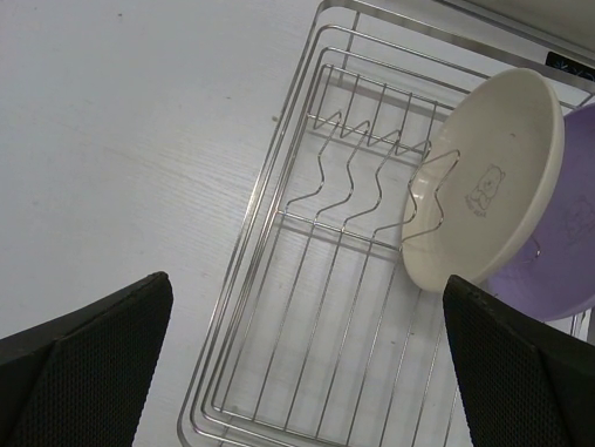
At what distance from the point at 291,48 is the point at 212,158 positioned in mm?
156

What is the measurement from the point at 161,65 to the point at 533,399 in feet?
1.68

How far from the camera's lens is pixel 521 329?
9.4cm

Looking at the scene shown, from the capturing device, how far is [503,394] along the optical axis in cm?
9.6

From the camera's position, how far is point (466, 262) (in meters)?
0.36

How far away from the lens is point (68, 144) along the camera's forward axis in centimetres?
48.7

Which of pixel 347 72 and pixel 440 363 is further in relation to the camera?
pixel 347 72

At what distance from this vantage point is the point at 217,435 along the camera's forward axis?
17.02 inches

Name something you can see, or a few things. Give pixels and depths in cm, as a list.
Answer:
- dish rack (302, 415): 43.9 cm

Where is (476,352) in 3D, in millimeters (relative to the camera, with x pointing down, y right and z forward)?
(33, 46, 114)

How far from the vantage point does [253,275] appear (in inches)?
18.35

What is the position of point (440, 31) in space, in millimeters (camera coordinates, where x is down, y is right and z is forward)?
(-180, 135, 424)

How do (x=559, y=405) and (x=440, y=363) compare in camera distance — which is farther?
(x=440, y=363)

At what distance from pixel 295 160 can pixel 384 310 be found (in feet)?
0.60

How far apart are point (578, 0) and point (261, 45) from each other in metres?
0.36

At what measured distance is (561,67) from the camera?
537 mm

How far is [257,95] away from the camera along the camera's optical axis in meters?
0.51

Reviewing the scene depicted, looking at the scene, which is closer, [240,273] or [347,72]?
[240,273]
